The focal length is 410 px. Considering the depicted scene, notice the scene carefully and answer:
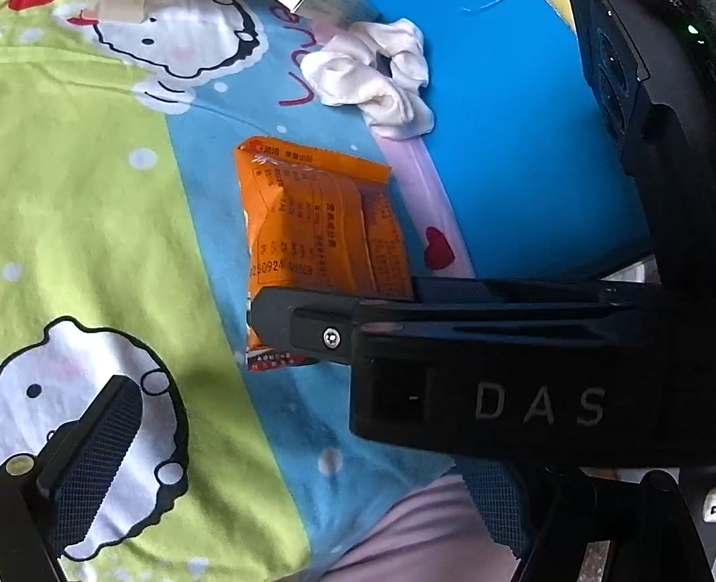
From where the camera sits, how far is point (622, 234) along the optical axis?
171mm

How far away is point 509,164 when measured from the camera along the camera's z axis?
0.704 feet

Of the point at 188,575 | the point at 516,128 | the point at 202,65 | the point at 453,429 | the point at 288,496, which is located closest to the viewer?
the point at 453,429

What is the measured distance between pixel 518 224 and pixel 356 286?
0.385 feet

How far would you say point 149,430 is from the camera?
11.4cm

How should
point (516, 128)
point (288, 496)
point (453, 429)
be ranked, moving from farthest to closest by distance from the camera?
point (516, 128) → point (288, 496) → point (453, 429)

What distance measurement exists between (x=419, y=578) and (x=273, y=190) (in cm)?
18.2

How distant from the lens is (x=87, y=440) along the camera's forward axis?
7.2 cm

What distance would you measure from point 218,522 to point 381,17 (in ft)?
1.076

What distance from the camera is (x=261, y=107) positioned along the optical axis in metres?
0.189

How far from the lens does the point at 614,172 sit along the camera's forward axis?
0.553 feet

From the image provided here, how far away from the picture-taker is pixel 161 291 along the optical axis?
132 millimetres

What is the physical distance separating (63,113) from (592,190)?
9.70 inches

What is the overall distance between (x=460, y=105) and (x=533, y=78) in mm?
54

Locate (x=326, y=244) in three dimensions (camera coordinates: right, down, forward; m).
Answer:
(-0.012, -0.017, 0.153)

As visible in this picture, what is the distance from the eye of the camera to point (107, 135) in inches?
5.35

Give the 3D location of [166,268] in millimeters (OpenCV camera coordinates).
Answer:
(-68, -8, 136)

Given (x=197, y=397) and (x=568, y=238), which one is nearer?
(x=197, y=397)

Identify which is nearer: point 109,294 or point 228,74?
point 109,294

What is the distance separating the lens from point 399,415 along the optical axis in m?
0.066

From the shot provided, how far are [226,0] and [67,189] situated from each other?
0.570 ft

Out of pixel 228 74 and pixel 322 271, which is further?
pixel 228 74

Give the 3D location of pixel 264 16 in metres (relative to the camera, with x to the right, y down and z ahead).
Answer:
(-0.054, -0.178, 0.219)
